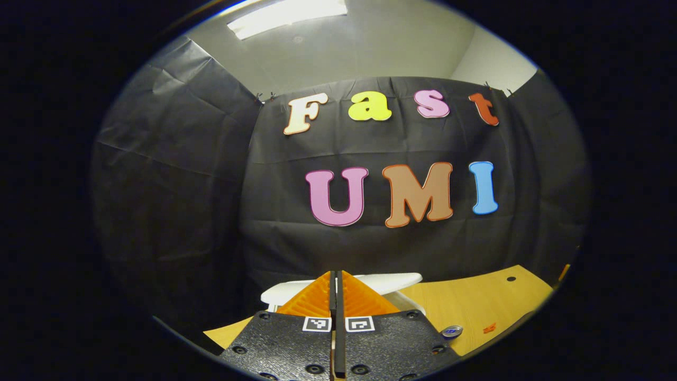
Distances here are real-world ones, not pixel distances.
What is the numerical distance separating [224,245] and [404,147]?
103.6 cm

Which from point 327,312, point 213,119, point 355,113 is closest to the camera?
point 327,312

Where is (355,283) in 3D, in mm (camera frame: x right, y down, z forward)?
(14, 86, 119)

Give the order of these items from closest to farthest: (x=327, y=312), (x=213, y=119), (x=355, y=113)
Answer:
(x=327, y=312) → (x=213, y=119) → (x=355, y=113)

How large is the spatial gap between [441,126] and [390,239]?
2.281 ft

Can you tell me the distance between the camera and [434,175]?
66.3 cm

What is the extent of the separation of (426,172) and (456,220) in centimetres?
29.5

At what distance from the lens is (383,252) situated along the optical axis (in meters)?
0.696

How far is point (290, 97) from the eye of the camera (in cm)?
97.3

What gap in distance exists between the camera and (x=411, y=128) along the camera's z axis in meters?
0.732

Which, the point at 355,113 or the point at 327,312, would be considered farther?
the point at 355,113

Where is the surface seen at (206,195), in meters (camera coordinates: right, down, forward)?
(-0.576, 0.017, 0.567)

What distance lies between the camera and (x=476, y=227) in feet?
1.872

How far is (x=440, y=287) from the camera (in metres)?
0.529

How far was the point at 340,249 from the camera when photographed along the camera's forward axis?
0.745 metres

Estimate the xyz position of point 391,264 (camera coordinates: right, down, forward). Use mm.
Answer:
(247, 384, 684)

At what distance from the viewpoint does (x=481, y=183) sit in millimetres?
576

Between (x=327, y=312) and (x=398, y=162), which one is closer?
(x=327, y=312)

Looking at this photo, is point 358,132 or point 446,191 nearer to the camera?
point 446,191

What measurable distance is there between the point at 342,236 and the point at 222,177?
0.675 metres

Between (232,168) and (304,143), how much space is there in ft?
1.406

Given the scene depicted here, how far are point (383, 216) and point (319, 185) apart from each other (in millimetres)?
346

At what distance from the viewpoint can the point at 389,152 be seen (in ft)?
2.436
